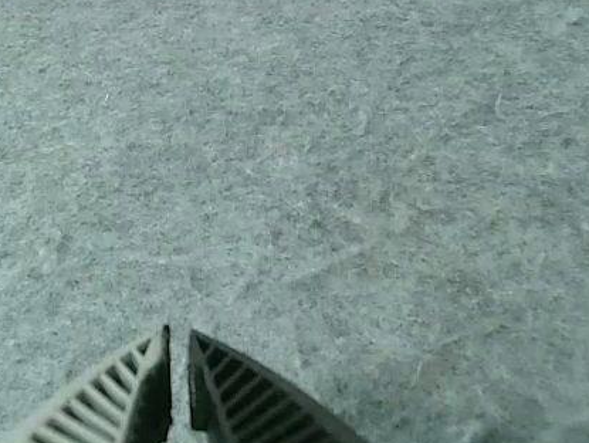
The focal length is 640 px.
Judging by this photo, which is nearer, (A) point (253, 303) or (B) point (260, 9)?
(A) point (253, 303)

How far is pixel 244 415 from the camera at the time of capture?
10.2 centimetres

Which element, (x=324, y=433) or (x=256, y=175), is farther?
(x=256, y=175)

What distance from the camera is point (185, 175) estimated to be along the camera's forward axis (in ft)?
0.880

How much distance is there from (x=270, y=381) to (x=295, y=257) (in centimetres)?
12.8

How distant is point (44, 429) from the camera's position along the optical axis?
9.1 centimetres

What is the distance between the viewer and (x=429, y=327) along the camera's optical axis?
0.714 feet

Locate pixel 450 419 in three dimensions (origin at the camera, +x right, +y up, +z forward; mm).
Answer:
(46, -58, 192)

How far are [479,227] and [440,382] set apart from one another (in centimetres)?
6.4

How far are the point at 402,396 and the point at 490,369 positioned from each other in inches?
1.18

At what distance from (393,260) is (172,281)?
81 millimetres

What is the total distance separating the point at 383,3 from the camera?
34.3cm

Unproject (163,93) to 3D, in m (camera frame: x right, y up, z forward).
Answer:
(-0.063, 0.062, 0.306)

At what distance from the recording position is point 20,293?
23.5 cm

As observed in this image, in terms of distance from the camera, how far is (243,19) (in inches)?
13.44

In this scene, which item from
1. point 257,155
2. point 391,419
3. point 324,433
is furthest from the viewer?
point 257,155

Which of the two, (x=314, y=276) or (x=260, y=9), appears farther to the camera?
(x=260, y=9)

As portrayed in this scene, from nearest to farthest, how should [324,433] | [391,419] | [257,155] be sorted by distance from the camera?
[324,433], [391,419], [257,155]

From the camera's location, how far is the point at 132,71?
319mm

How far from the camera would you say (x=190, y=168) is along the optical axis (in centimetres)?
27.1

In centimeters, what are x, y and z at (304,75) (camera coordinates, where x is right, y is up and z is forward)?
(0.4, 6.9, 30.6)

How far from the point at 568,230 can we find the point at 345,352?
0.094 m

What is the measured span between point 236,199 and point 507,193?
4.08 inches
